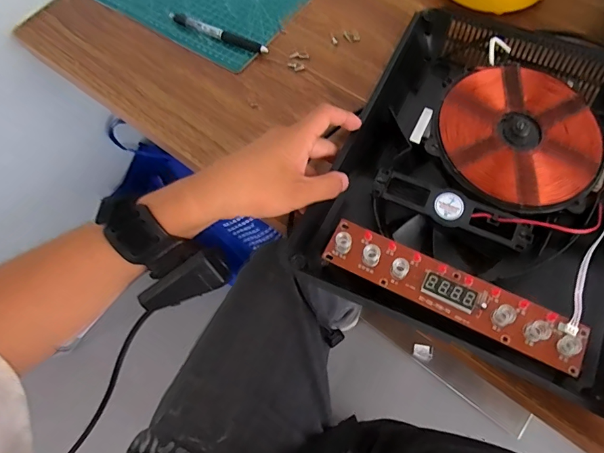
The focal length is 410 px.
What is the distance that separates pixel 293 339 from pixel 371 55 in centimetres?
37.4

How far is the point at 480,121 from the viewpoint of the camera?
0.370 meters

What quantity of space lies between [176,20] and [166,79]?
0.355ft

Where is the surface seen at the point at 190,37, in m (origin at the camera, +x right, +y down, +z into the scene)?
(-0.138, -0.237, 0.531)

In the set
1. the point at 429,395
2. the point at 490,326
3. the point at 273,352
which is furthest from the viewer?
the point at 429,395

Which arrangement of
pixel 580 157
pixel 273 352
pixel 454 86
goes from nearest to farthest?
pixel 580 157, pixel 454 86, pixel 273 352

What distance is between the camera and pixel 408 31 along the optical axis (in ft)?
1.408

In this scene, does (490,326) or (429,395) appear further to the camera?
(429,395)

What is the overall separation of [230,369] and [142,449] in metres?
0.133

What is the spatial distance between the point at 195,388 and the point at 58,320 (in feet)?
0.761

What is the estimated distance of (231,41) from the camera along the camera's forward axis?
1.689ft

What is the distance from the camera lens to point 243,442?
47.2cm

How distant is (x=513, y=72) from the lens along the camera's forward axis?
0.390 meters

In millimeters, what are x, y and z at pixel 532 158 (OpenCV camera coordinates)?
(212, -62, 355)

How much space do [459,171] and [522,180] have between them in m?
0.057

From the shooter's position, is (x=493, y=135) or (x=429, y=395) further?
(x=429, y=395)

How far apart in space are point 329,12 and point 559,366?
46.9cm

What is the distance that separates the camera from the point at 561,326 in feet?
0.959

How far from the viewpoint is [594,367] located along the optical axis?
29.5cm

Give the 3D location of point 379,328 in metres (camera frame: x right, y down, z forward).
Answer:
(0.202, 0.264, 1.035)

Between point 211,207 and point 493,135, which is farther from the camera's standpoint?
point 493,135

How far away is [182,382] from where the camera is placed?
1.776ft

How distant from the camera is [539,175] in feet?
1.147
